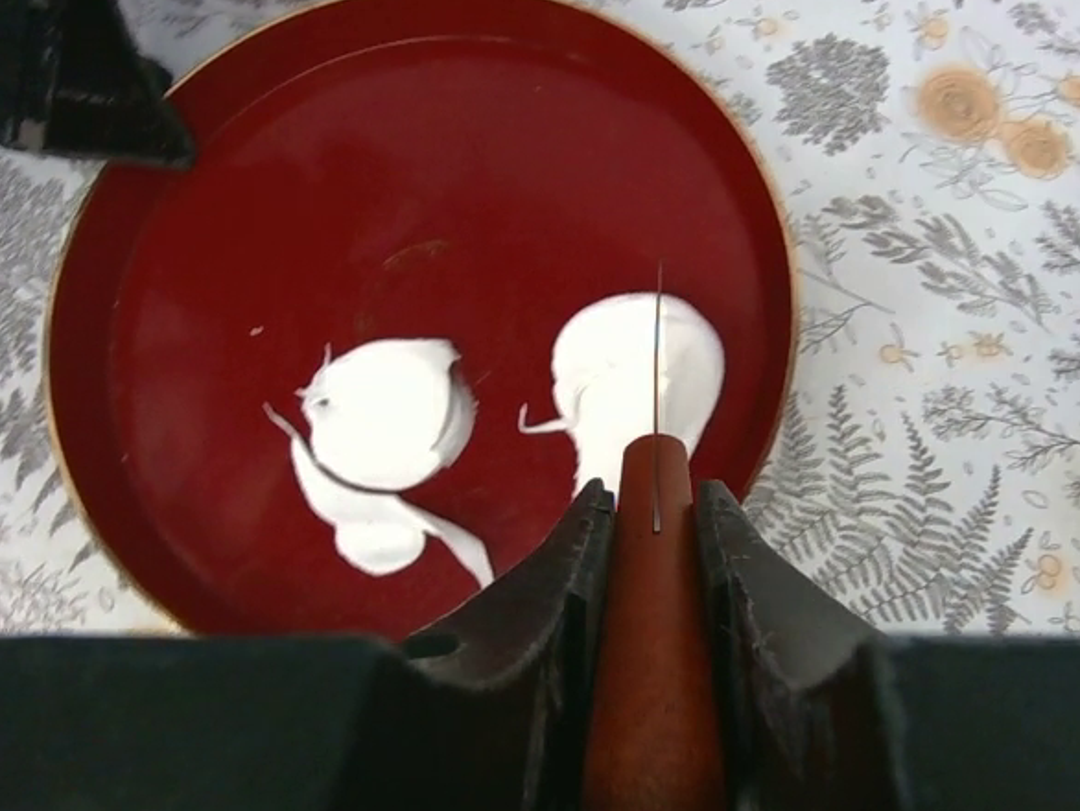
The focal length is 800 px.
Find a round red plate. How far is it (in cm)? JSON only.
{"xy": [465, 161], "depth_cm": 35.8}
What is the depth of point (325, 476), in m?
0.321
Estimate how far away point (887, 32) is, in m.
0.379
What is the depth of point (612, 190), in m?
0.354
